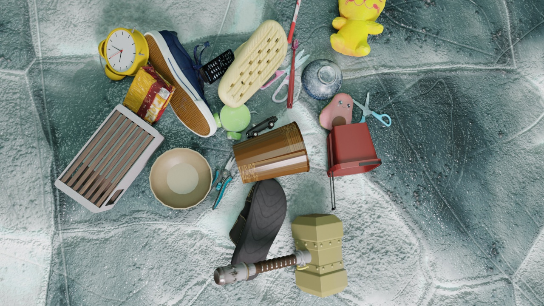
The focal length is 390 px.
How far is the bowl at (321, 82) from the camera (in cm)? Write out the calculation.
Opposite edges: (321, 58), (321, 100)
Physical size across the view ≈ 11.1 cm
Size in pixels = 100 - 58 = 42 px
Depth = focal length · physical size / size in pixels = 390 · 11.1 / 42 = 103.1 cm
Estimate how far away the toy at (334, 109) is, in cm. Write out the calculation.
Opposite edges: (336, 93), (336, 126)
Physical size across the view ≈ 8.7 cm
Size in pixels = 126 - 93 = 33 px
Depth = focal length · physical size / size in pixels = 390 · 8.7 / 33 = 102.8 cm
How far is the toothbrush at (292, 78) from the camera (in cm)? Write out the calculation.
Opposite edges: (295, 39), (289, 108)
Physical size across the view ≈ 18.7 cm
Size in pixels = √((295 - 289)² + (108 - 39)²) = 69 px
Depth = focal length · physical size / size in pixels = 390 · 18.7 / 69 = 105.7 cm
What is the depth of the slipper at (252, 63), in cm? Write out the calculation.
Opposite edges: (284, 30), (219, 98)
Physical size across the view ≈ 24.3 cm
Size in pixels = √((284 - 219)² + (98 - 30)²) = 94 px
Depth = focal length · physical size / size in pixels = 390 · 24.3 / 94 = 100.8 cm
